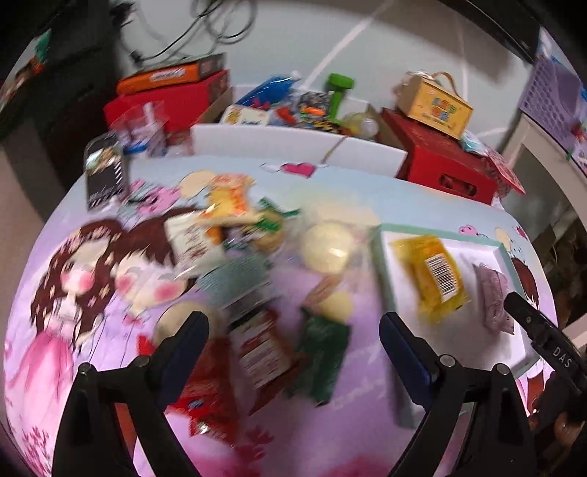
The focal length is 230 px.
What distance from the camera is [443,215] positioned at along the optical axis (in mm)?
337

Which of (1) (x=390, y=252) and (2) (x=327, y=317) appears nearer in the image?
(2) (x=327, y=317)

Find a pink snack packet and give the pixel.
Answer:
(493, 294)

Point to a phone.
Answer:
(104,173)

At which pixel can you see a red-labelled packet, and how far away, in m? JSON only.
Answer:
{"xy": [260, 348], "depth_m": 0.157}

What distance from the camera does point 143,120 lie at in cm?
37.8

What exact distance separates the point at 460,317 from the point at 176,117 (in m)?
0.653

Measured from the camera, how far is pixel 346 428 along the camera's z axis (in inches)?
5.96

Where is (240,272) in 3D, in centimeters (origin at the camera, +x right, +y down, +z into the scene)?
(-4.7, 1.8, 19.9)

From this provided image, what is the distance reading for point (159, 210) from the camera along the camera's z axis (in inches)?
10.35

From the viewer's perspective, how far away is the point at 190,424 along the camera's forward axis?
13.7 cm

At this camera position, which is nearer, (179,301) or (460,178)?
(179,301)

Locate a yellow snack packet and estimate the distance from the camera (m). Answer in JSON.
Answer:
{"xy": [437, 275], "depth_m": 0.203}

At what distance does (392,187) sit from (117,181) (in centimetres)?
45.8

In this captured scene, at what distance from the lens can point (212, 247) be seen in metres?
0.222

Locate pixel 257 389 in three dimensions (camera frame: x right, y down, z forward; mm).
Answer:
(-23, 93, 131)

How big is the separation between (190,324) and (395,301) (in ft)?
0.594

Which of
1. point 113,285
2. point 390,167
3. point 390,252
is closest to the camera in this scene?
point 113,285

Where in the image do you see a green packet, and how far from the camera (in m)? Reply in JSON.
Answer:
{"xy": [322, 356], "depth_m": 0.170}

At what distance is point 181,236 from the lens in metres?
0.226

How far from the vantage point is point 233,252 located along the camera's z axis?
0.796ft

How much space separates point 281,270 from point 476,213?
44.0 centimetres
